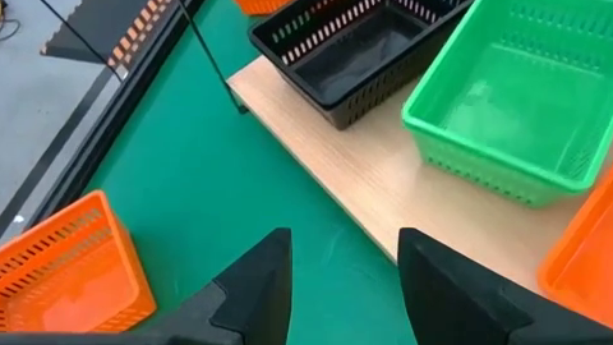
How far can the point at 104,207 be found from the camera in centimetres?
35.3

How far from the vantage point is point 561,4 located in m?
0.29

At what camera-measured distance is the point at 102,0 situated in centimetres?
221.3

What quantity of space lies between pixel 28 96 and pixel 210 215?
213.2cm

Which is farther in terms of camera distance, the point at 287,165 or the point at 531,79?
the point at 287,165

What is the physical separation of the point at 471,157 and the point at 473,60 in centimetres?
10.7

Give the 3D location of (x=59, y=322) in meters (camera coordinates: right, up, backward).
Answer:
(-0.228, -0.138, -0.375)

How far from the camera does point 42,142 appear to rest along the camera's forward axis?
6.082 ft

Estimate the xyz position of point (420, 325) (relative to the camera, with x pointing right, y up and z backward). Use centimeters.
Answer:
(2.5, -3.3, -8.9)

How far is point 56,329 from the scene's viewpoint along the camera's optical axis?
14.68 inches

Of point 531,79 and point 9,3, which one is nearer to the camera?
point 531,79

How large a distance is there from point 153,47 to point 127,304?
0.33 metres

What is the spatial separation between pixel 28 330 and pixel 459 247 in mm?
385

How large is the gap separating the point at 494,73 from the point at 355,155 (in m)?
0.13

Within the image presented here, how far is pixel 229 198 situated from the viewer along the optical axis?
405 millimetres

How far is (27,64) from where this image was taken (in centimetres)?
218.2

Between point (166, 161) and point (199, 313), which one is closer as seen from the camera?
point (199, 313)

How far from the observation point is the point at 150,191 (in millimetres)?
430

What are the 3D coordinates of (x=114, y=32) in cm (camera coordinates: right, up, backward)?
(-95.7, 69.6, -205.1)

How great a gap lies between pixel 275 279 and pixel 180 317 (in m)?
0.02

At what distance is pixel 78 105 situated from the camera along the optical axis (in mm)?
1929

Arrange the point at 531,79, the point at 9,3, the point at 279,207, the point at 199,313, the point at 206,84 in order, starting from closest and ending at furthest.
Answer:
the point at 199,313 < the point at 531,79 < the point at 279,207 < the point at 206,84 < the point at 9,3

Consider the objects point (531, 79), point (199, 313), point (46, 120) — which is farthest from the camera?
point (46, 120)
